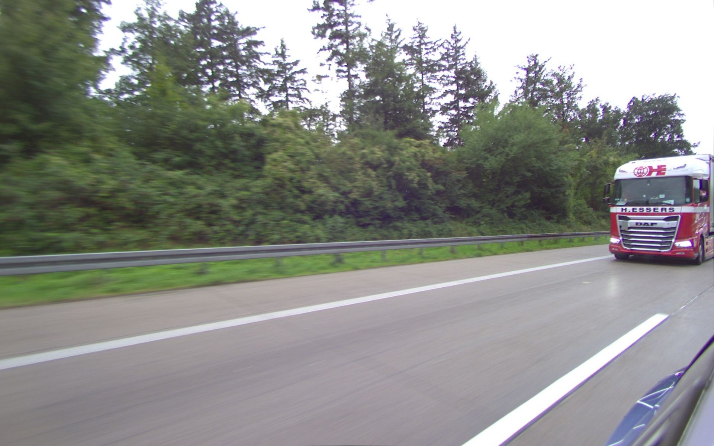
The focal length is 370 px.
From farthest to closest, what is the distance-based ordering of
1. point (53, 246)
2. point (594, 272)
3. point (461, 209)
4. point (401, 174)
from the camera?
point (461, 209)
point (401, 174)
point (594, 272)
point (53, 246)

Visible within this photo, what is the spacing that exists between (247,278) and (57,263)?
3558 mm

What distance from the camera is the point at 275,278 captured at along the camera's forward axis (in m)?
8.98

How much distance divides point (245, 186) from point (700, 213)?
15980 mm

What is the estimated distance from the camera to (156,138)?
52.7 ft

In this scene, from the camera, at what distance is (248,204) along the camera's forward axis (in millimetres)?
13986

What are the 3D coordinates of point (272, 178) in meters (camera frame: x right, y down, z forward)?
(-3.24, -1.55, 14.97)

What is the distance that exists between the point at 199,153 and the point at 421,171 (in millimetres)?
10817

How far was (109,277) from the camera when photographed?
25.7 ft

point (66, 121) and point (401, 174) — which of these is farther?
point (401, 174)

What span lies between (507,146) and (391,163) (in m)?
8.99

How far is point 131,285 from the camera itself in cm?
744

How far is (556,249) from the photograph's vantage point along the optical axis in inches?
687

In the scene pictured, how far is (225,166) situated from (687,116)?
9238 centimetres

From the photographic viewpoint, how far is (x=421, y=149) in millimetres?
21342

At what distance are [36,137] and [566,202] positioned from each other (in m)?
33.8

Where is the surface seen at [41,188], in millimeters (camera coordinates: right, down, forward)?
(-9009, -835, 10697)

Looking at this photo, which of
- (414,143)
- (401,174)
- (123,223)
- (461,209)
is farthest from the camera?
(461,209)

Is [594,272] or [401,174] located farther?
[401,174]

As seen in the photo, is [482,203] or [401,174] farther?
[482,203]

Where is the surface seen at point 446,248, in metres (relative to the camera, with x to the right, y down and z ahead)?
(3.96, 1.21, 15.47)

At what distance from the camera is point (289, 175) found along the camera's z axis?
15416 mm

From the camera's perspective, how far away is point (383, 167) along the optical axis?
17728mm
